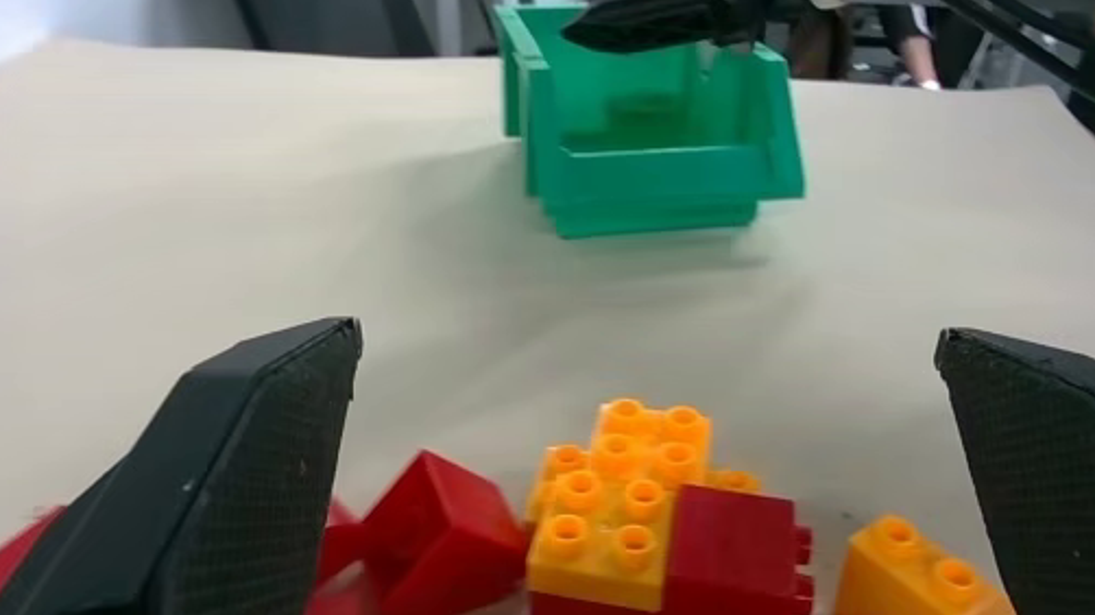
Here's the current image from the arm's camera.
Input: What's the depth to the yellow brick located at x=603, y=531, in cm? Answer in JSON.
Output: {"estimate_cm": 20.8}
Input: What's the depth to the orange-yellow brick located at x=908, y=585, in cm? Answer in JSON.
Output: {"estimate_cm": 19.7}
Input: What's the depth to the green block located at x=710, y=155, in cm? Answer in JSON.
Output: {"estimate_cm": 39.2}
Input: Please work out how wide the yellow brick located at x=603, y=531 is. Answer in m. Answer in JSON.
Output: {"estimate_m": 0.031}
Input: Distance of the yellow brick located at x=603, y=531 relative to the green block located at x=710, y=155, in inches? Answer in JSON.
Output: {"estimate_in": 8.9}
